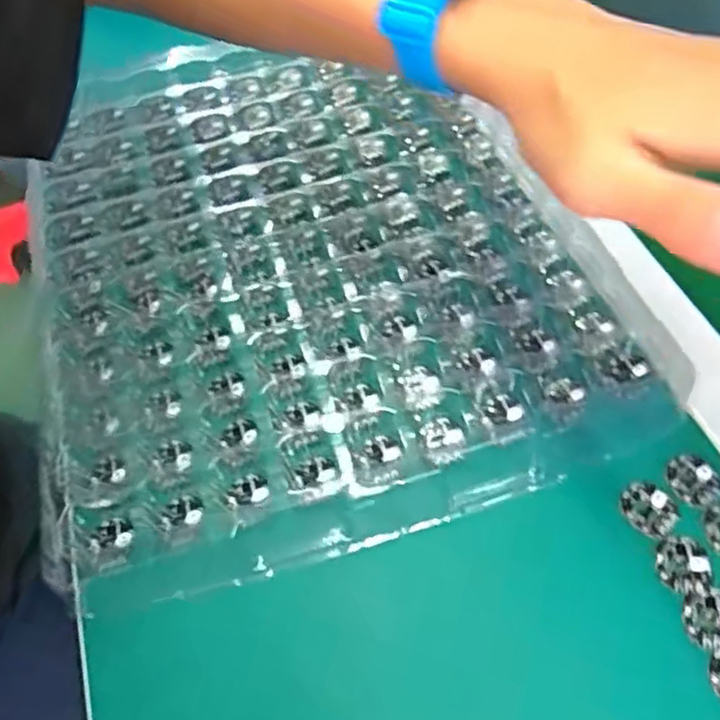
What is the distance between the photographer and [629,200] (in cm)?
19.1

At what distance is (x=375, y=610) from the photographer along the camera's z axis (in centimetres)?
28.8

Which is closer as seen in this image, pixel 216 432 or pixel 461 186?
pixel 216 432

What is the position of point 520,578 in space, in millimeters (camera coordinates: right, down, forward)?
(69, 95, 287)

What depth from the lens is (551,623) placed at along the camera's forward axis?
0.914 feet

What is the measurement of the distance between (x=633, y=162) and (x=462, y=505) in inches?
6.66

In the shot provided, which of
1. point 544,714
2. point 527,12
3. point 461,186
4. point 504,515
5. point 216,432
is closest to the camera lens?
point 527,12

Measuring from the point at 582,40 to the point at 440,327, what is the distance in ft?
0.508

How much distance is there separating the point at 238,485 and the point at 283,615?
6.3 centimetres

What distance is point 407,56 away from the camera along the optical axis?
0.832 feet

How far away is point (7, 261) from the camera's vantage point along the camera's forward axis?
4.182 feet

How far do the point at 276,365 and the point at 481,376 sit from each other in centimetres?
10.7

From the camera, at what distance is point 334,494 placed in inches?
12.11

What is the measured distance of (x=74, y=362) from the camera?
354 mm

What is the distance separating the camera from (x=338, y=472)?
1.029ft

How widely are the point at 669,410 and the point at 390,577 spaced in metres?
0.158

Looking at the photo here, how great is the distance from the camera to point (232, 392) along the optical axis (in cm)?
34.2

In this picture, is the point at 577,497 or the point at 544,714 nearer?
the point at 544,714

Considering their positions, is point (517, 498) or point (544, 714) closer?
point (544, 714)

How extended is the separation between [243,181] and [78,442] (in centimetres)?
19.3

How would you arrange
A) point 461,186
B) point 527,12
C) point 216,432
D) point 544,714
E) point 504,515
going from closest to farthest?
point 527,12 → point 544,714 → point 504,515 → point 216,432 → point 461,186

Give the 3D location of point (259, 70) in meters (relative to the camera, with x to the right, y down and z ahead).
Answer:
(-0.070, -0.202, 0.459)

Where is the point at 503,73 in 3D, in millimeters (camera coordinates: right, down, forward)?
(51, -102, 235)
